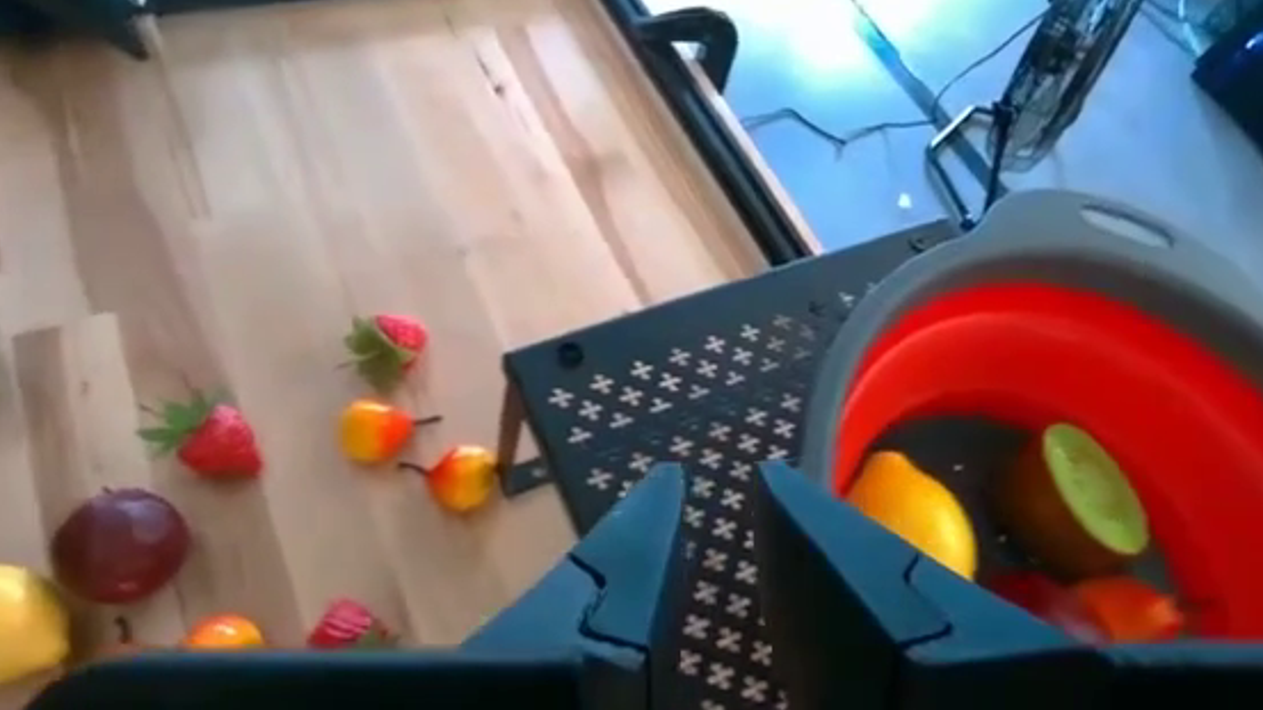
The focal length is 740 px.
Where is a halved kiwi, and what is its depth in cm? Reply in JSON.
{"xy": [1067, 505], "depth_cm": 23.2}
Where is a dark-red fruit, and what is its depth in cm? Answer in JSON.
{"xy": [124, 539], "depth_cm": 29.4}
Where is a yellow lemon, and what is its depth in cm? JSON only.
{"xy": [896, 494], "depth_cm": 22.5}
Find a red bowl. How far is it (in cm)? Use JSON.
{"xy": [1022, 352], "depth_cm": 25.3}
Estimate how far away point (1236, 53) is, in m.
2.211
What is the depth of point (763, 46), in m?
1.990
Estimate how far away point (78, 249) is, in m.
0.391
